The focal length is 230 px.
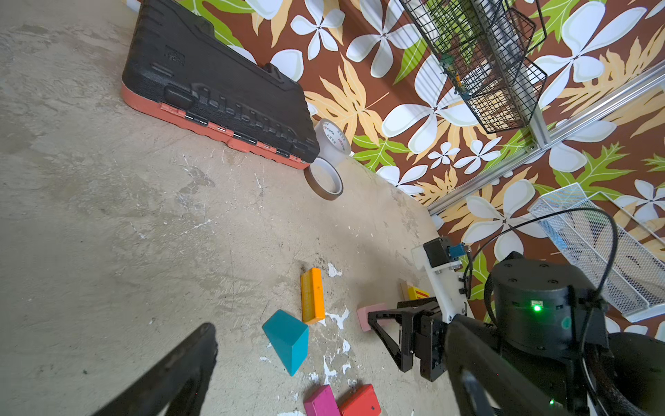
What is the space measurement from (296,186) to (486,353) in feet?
1.18

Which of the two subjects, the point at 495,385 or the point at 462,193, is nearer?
the point at 495,385

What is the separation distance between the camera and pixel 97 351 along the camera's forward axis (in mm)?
165

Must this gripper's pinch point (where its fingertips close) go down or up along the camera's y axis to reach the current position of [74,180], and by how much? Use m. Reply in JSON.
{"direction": "up", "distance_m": 0.072}

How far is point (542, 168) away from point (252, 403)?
93.0 centimetres

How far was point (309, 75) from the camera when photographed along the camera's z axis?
19.60 inches

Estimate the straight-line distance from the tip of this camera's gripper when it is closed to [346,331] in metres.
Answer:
0.26

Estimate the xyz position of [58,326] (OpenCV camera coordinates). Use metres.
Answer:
(-0.186, 0.077, 0.159)

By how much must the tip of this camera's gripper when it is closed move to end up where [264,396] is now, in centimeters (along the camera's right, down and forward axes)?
(-6.2, 11.8, 12.6)

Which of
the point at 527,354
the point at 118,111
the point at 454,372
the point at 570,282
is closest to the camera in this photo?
the point at 454,372

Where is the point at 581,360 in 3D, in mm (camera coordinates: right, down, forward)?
(202, 117, 187)

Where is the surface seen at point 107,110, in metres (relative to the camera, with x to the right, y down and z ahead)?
(-0.241, -0.095, 0.251)

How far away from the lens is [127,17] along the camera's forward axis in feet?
1.10

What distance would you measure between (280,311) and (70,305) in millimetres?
171

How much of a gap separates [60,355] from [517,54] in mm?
753

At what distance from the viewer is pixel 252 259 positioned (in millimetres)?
282

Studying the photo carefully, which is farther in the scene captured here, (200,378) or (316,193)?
(316,193)

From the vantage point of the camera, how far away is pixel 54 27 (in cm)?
25.6

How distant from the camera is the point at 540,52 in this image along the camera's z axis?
1.703 feet

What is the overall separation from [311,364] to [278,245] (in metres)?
0.14

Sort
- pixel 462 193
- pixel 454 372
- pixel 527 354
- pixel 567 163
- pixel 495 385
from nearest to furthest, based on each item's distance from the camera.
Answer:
pixel 495 385 < pixel 454 372 < pixel 527 354 < pixel 567 163 < pixel 462 193

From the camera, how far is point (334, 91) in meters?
0.53

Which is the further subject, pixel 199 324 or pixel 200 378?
pixel 199 324

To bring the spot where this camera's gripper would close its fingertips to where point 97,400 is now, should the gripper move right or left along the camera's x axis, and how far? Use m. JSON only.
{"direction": "left", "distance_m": 0.155}

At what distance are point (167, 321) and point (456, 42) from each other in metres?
0.62

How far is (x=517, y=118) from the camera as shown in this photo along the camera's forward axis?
1.964 feet

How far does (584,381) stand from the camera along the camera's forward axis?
19.5cm
